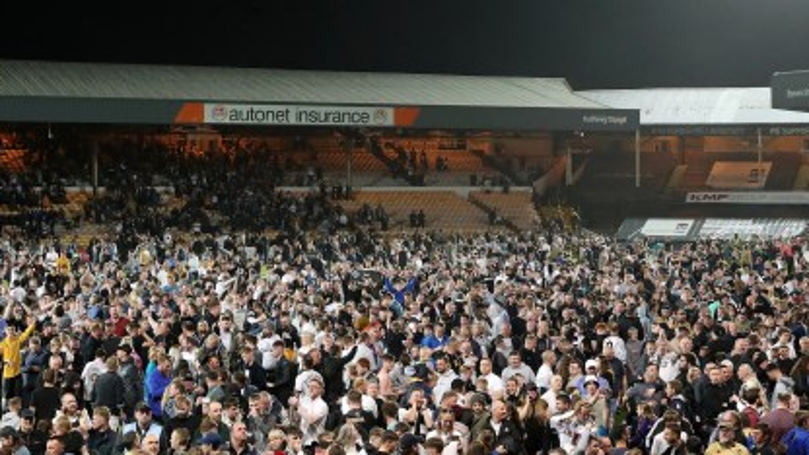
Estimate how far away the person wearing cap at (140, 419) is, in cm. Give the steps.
Opposite edges: (122, 429), (163, 428)
Real size ≈ 31.2 cm
Size in the image = √((163 - 122)² + (429 - 428)²) = 41 px
Focal length ≈ 1280 px
Depth = focal length · real size / size in the image = 1280 · 31.2 / 41 = 974.0 cm
